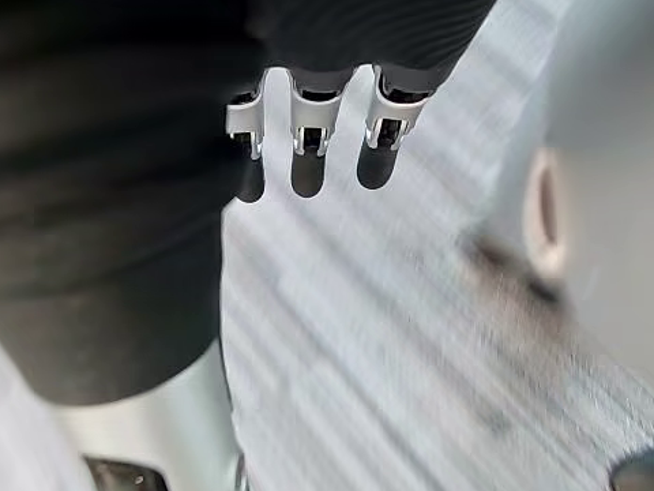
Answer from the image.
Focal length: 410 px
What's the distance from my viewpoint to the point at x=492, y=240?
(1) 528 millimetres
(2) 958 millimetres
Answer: 1
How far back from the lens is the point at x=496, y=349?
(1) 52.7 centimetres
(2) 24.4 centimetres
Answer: 1
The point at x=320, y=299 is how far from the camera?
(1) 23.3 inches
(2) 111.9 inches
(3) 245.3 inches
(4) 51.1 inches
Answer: 1
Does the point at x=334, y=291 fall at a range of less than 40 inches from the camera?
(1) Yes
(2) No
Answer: 1
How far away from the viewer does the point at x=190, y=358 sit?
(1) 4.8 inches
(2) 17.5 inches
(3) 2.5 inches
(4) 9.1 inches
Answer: 3
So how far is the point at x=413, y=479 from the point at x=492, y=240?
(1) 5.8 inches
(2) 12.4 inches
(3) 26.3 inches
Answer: 2
